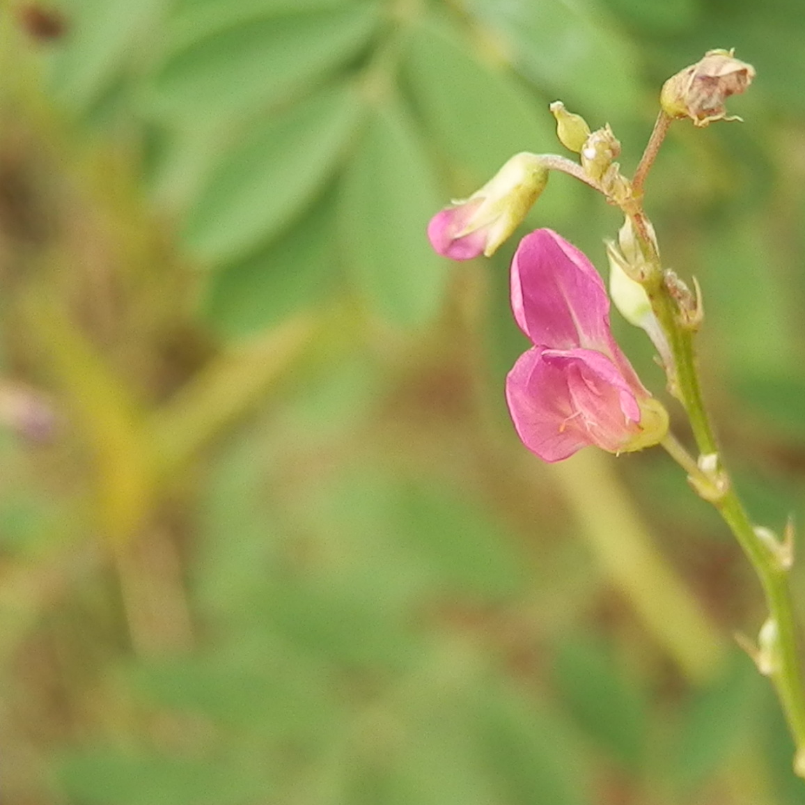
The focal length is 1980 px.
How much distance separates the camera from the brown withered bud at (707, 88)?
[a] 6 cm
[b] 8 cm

b

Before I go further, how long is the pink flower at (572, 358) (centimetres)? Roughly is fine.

1 cm.

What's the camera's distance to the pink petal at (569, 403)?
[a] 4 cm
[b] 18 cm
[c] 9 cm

c

